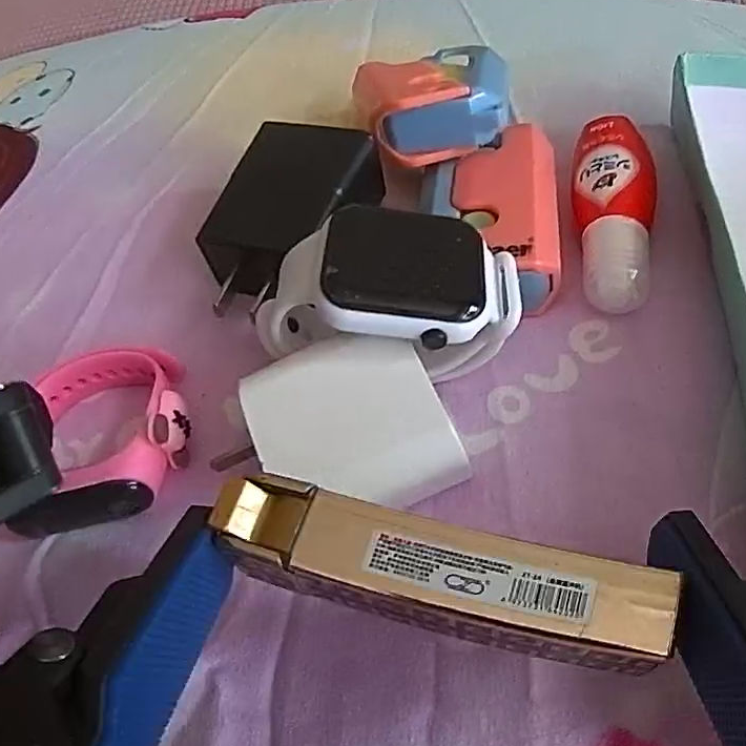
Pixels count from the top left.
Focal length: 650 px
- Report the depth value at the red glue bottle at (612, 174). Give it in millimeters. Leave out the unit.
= 186
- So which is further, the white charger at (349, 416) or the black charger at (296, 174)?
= black charger
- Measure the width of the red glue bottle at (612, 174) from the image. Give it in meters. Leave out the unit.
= 0.024
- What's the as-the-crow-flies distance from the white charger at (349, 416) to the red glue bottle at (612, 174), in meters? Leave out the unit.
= 0.109
